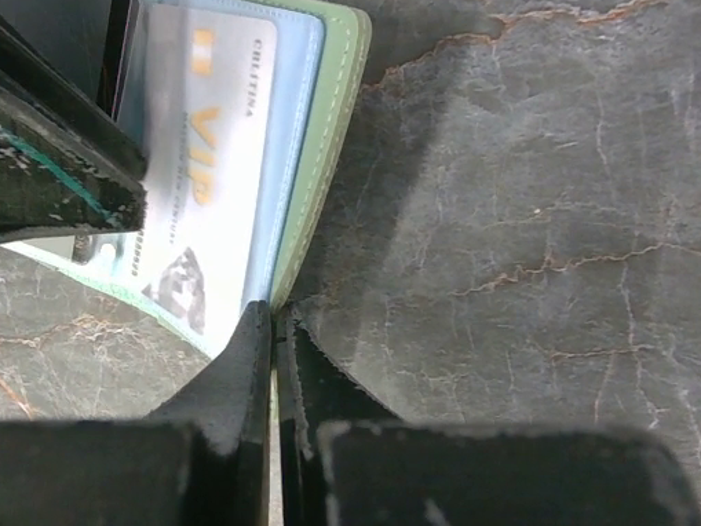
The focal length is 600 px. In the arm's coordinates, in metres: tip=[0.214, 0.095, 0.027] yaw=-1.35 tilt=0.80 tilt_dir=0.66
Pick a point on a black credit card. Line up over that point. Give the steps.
Black credit card: at (72, 13)
Where the gripper would land: (310, 290)
Error right in the picture ≈ -0.069 m
Error up in the picture ≈ 0.079 m
Picture right, in the arm's axes = (cos(yaw), sin(yaw)) = (cos(-1.35), sin(-1.35)) = (0.219, -0.976)
Picture up, in the arm's axes = (-sin(yaw), cos(yaw)) = (0.976, 0.219)
Move = error right · picture right + error up · picture up = -0.069 · (0.219, -0.976) + 0.079 · (0.976, 0.219) = (0.062, 0.085) m
Target = tip + move = (0.214, 0.095) + (0.062, 0.085) = (0.276, 0.180) m
Length of the move = √(0.062² + 0.085²) = 0.105 m
Lined up already (within 0.02 m)? 0.105 ≥ 0.02, so no
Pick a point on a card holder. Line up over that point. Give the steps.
Card holder: at (322, 29)
Where the gripper would land: (310, 290)
Error right in the picture ≈ 0.012 m
Error up in the picture ≈ 0.067 m
Picture right, in the arm's axes = (cos(yaw), sin(yaw)) = (cos(-1.35), sin(-1.35)) = (0.219, -0.976)
Picture up, in the arm's axes = (-sin(yaw), cos(yaw)) = (0.976, 0.219)
Move = error right · picture right + error up · picture up = 0.012 · (0.219, -0.976) + 0.067 · (0.976, 0.219) = (0.068, 0.003) m
Target = tip + move = (0.214, 0.095) + (0.068, 0.003) = (0.282, 0.098) m
Length of the move = √(0.068² + 0.003²) = 0.068 m
Lined up already (within 0.02 m)? 0.068 ≥ 0.02, so no
